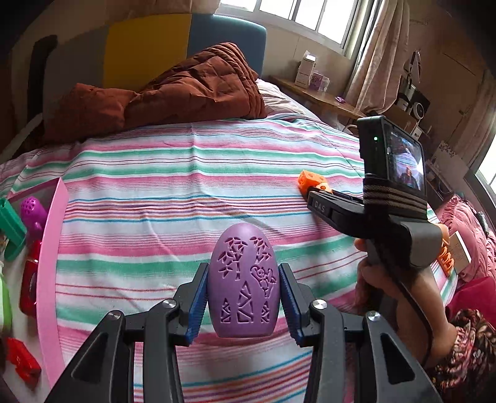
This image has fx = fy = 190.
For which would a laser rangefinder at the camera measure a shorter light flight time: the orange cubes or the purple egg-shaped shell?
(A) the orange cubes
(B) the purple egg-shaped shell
(B)

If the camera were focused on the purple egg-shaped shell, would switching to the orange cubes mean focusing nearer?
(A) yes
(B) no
(B)

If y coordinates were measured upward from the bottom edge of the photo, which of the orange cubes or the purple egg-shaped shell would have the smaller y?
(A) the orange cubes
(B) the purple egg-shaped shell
(B)

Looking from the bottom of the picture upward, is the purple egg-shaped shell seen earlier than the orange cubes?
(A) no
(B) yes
(B)

